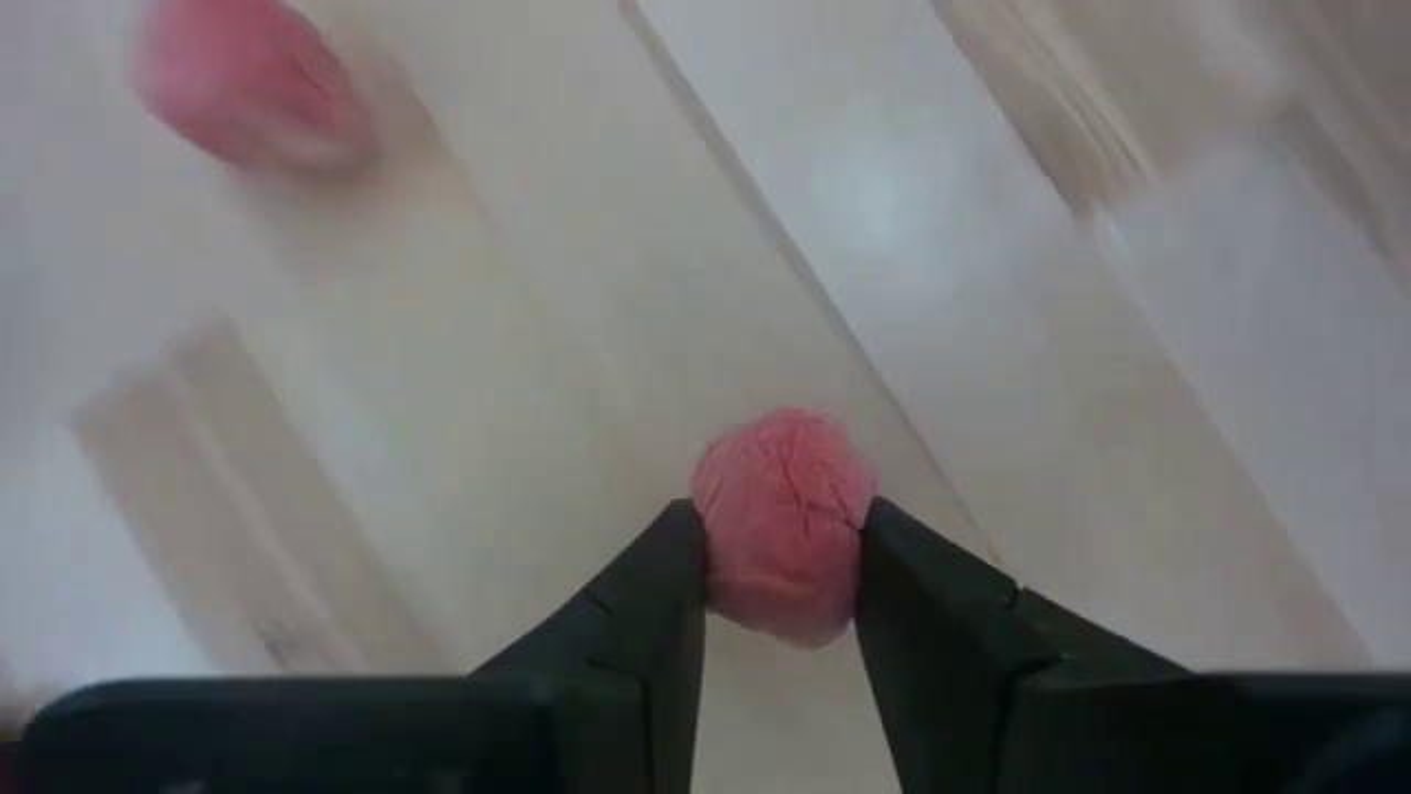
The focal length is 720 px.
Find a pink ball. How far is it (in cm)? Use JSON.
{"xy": [781, 484], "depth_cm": 10.1}
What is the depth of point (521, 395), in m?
0.133
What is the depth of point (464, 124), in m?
0.136
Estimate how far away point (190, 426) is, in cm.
13.7
